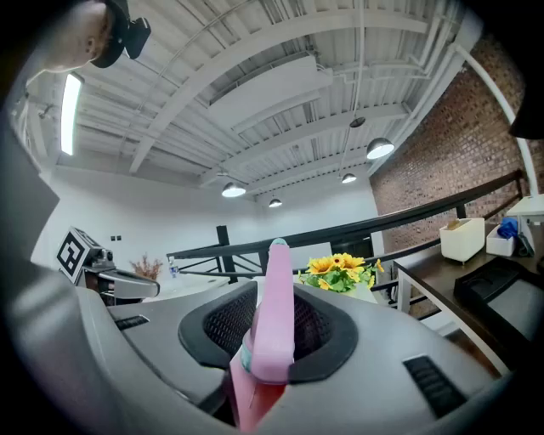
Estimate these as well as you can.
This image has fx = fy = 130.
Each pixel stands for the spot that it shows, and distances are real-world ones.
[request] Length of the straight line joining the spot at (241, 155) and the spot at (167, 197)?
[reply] 2.16 meters
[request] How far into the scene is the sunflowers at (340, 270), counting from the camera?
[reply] 0.31 meters
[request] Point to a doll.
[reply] no doll in view
